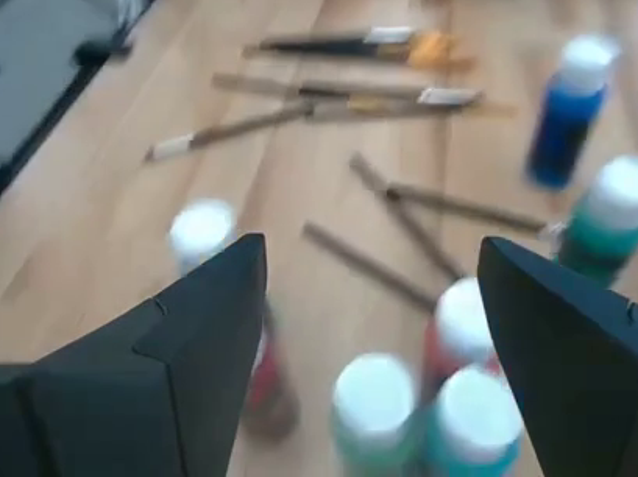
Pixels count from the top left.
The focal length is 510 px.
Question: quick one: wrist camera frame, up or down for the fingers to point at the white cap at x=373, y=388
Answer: Down.

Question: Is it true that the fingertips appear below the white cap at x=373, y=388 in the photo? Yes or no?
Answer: No.

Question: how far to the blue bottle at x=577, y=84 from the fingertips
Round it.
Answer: 24 cm.

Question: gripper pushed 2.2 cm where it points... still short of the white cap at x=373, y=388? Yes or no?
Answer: Yes.

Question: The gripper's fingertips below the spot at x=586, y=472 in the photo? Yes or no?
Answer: No.

